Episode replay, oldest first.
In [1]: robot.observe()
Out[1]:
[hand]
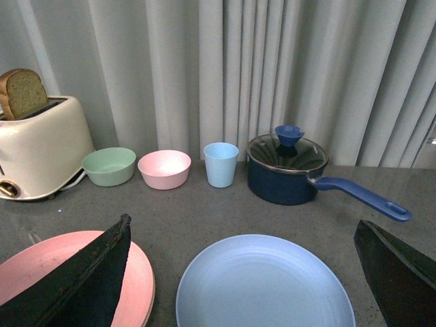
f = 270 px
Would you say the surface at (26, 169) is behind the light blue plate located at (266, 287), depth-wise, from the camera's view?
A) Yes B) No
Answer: A
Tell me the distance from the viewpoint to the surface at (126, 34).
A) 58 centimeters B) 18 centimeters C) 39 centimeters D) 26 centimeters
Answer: A
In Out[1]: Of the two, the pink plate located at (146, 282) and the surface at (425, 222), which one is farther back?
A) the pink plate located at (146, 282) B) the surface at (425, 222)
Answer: B
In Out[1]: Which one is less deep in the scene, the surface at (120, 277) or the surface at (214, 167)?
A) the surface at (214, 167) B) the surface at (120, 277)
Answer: B
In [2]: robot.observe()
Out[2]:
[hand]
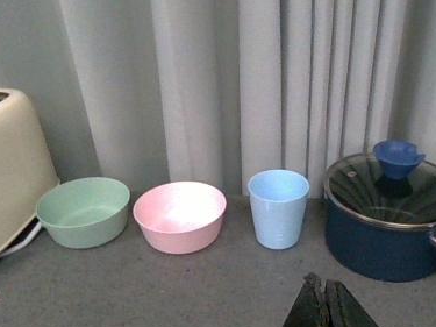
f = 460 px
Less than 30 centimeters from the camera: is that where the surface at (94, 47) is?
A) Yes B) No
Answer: B
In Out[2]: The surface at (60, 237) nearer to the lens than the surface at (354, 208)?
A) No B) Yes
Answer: A
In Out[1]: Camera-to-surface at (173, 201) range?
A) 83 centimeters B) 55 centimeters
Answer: B
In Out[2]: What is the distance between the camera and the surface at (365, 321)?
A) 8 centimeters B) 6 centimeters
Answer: A
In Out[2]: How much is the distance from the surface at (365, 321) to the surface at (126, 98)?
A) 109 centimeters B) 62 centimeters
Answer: B
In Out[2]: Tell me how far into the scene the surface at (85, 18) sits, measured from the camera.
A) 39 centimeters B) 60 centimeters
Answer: B
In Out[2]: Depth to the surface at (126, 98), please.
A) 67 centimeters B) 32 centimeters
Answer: A
